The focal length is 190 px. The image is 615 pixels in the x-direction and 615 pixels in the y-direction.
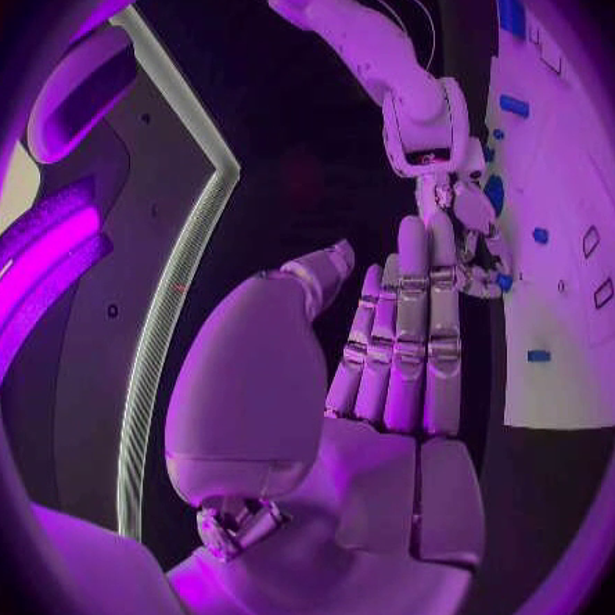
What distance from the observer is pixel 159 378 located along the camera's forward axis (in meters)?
1.074

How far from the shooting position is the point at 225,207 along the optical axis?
1458 millimetres

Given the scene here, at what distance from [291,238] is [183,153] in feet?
3.410

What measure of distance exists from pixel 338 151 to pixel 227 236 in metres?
0.899

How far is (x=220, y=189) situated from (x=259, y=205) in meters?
0.498

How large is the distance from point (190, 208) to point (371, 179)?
1.262 m

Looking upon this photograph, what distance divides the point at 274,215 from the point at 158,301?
0.904m

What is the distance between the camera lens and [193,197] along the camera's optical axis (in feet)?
3.983

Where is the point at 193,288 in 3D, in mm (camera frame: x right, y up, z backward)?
(-842, 109, -1263)

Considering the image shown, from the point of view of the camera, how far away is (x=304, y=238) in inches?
38.08

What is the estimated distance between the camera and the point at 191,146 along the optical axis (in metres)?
1.103

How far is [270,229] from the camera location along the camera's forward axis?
110.2 centimetres

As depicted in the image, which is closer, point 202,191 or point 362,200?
point 362,200

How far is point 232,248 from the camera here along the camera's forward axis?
1.205 meters

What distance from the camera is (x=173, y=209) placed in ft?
3.583

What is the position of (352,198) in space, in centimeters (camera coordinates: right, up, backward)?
(23.1, 45.5, -91.6)

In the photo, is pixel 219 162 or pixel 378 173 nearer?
pixel 378 173

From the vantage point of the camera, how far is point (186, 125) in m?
1.006

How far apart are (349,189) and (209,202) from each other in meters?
1.098

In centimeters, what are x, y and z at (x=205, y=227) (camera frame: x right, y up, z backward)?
(-80.7, 50.0, -133.9)

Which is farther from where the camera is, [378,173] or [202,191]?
[202,191]
